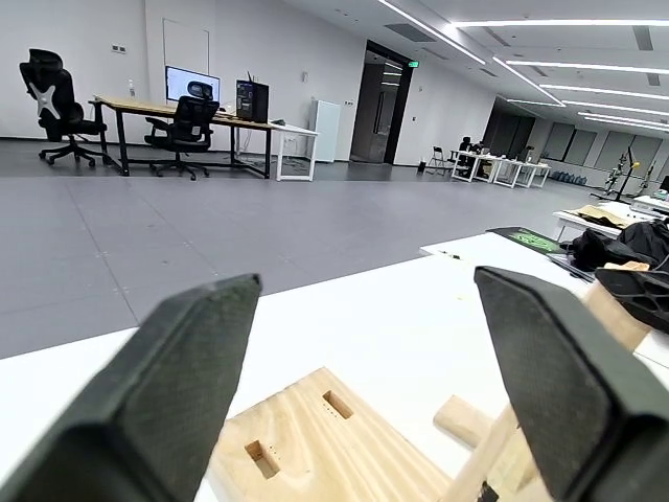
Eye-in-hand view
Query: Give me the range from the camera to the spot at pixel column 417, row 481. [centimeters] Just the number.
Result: 25.8
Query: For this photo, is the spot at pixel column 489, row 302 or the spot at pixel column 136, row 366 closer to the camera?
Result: spot at pixel column 136, row 366
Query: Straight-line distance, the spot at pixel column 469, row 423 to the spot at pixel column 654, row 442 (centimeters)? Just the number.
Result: 32.0
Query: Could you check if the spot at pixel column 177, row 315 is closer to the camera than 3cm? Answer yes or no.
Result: no
